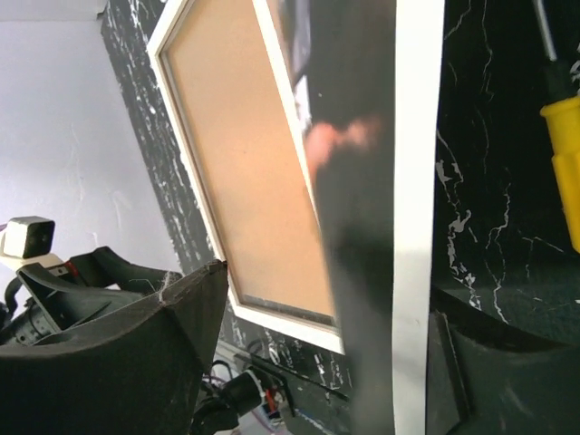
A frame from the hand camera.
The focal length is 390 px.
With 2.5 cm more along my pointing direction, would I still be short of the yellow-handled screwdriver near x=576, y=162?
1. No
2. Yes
2
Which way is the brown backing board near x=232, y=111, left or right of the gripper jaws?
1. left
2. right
1
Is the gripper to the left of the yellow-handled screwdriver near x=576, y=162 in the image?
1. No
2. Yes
2
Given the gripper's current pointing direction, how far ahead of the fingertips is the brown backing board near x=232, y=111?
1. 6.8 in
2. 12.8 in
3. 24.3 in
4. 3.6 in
2
